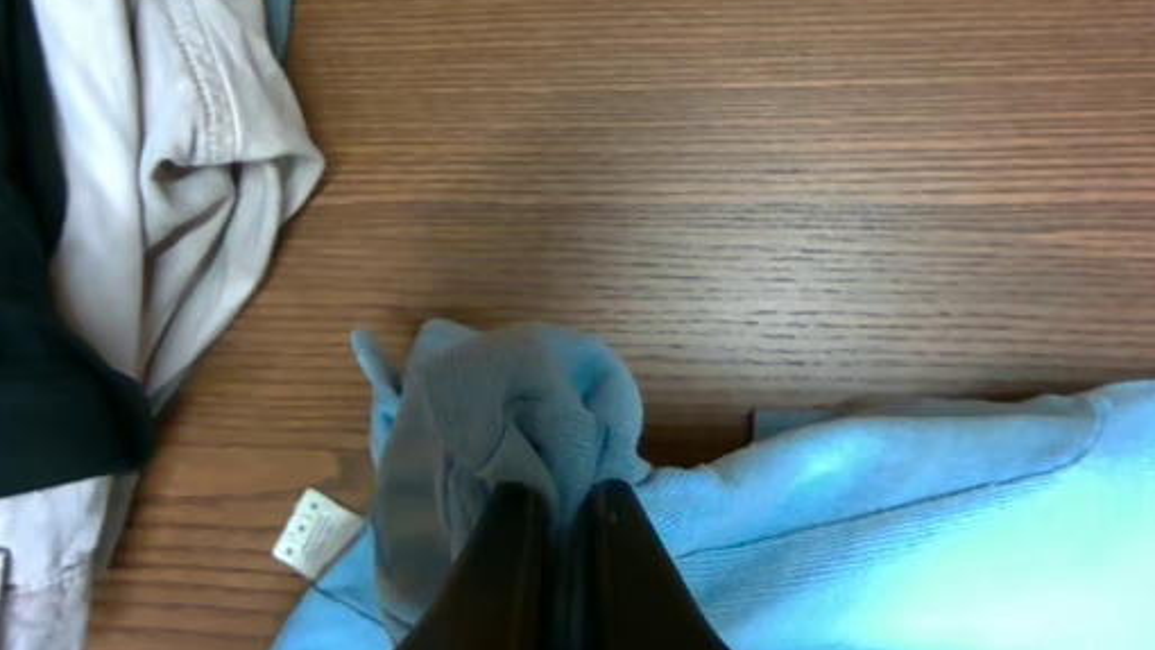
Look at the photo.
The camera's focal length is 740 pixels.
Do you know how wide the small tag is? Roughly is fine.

Roughly 2 cm

